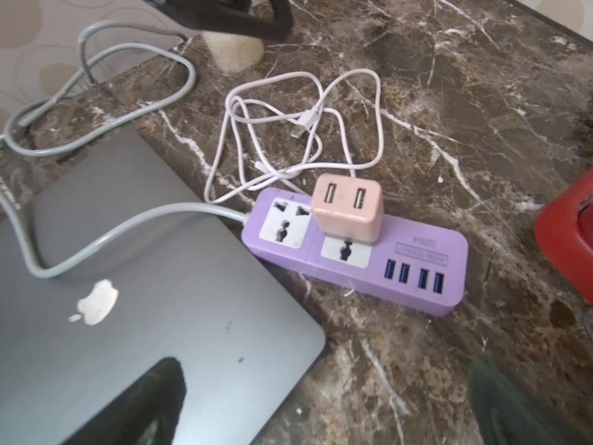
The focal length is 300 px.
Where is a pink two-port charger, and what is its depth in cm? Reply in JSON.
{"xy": [345, 209], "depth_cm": 17.2}
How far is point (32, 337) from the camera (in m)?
0.226
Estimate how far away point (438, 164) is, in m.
0.265
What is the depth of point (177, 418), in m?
0.093
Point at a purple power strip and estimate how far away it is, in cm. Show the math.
Position in the image: (362, 256)
Edges: (251, 213), (464, 279)
Span in pixels = sqrt((464 - 251)^2 + (279 - 213)^2) = 223 px
Real span ≈ 15.8 cm
Depth = focal length * real span / span in pixels = 300 * 15.8 / 223 = 21.3 cm
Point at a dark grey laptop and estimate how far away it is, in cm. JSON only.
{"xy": [111, 307], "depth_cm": 22.8}
